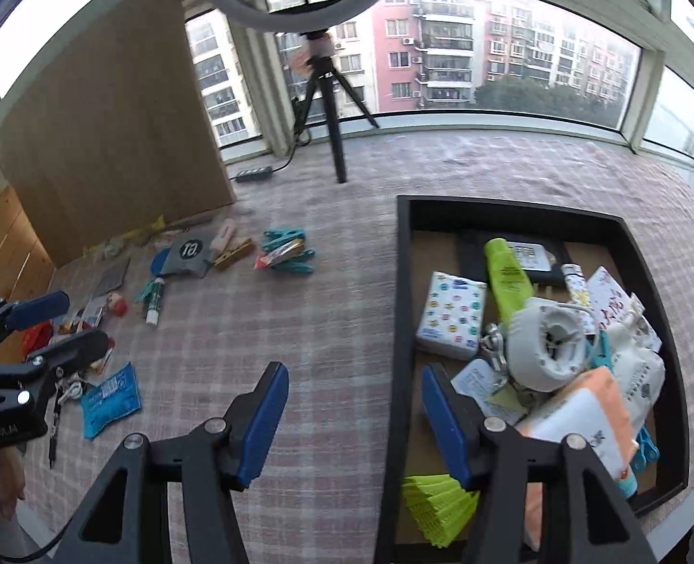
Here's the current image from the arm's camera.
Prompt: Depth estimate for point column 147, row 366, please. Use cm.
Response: Point column 147, row 366 sits about 28.6 cm away.

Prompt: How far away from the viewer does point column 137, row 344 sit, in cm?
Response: I'd estimate 30.6 cm.

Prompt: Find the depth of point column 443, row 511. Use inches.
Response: Approximately 5.3 in.

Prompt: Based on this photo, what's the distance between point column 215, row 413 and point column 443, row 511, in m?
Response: My estimate is 0.221 m.

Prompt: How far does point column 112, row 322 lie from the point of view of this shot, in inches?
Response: I'd estimate 13.1 in.

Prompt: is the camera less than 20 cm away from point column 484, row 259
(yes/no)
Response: No

